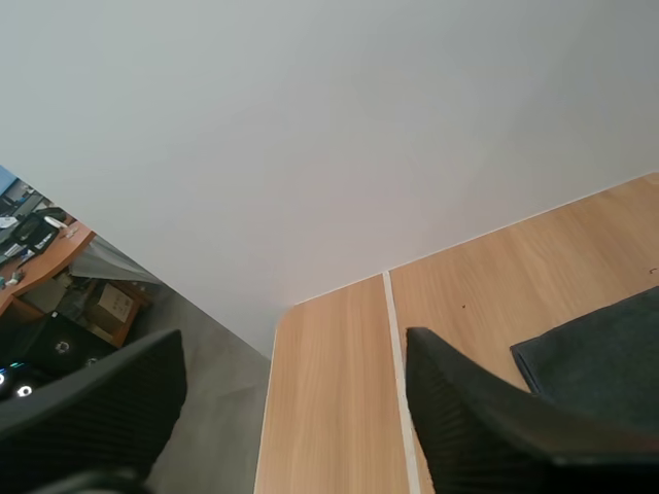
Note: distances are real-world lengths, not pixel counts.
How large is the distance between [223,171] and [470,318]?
14.83 inches

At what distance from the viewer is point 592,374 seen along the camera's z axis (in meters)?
0.408

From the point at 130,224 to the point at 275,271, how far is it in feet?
0.751

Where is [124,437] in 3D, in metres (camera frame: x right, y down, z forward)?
(-0.046, 0.042, 0.086)

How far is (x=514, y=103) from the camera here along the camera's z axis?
1.528 ft

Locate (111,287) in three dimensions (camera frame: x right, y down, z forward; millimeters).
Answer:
(-1248, 239, 2208)

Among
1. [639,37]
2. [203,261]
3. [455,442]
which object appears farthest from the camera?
[203,261]

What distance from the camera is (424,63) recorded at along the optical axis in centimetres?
43.3

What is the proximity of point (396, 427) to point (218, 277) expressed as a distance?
0.372m

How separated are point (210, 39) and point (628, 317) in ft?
1.745

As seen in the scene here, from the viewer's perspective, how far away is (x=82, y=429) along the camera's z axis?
2.91 inches

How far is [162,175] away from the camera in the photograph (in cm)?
52.7

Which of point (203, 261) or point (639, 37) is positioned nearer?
point (639, 37)

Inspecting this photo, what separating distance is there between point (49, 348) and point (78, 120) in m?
1.624

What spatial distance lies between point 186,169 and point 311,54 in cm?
22.1

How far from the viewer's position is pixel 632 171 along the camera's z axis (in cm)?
53.2

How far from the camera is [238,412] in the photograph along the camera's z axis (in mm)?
1616

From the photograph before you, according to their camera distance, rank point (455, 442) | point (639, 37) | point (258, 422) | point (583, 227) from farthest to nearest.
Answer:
point (258, 422)
point (583, 227)
point (639, 37)
point (455, 442)

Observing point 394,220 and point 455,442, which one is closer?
point 455,442

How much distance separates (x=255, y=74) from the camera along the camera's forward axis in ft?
1.435

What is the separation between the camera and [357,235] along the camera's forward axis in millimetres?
611

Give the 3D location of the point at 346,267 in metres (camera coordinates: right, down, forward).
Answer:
(0.017, 0.037, 0.660)
